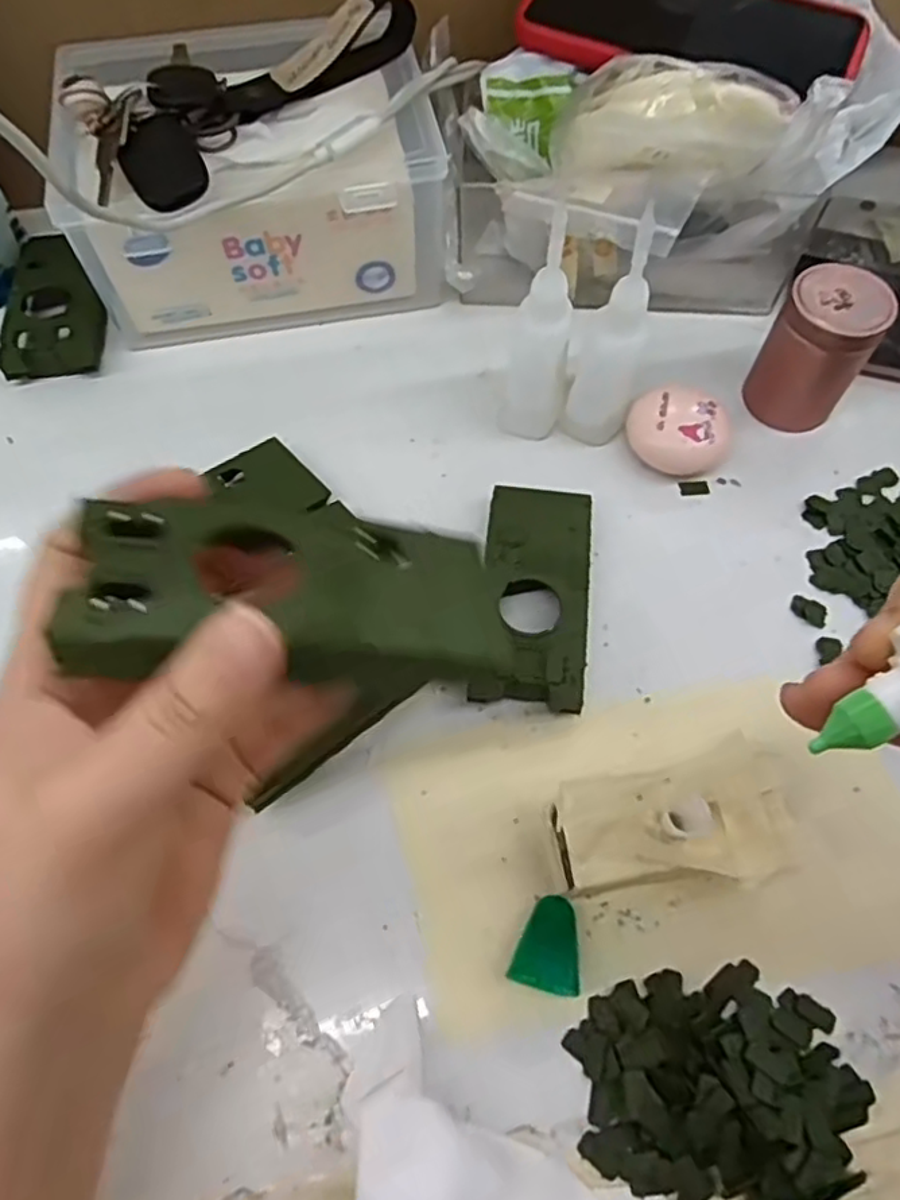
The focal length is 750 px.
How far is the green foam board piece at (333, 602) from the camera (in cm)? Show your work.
Edge pixels: (48, 624), (507, 630)
Physical size ≈ 11.3 cm
Size in the image = sqrt((507 - 48)^2 + (630 - 624)^2) = 459 px
Depth = focal length * physical size / size in the image = 750 * 11.3 / 459 = 18.5 cm
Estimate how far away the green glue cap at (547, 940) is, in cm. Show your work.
Edge pixels: (549, 895), (549, 994)
Physical size ≈ 3.5 cm
Size in the image = 994 - 895 = 99 px
Depth = focal length * physical size / size in the image = 750 * 3.5 / 99 = 26.5 cm
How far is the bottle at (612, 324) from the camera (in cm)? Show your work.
Edge pixels: (649, 203), (587, 444)
Physical size ≈ 10.9 cm
Size in the image = sqrt((649 - 587)^2 + (444 - 203)^2) = 249 px
Depth = focal length * physical size / size in the image = 750 * 10.9 / 249 = 32.8 cm
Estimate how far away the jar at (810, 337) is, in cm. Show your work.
Edge pixels: (864, 269), (764, 425)
Physical size ≈ 8.8 cm
Size in the image = sqrt((864 - 764)^2 + (425 - 269)^2) = 185 px
Depth = focal length * physical size / size in the image = 750 * 8.8 / 185 = 35.7 cm
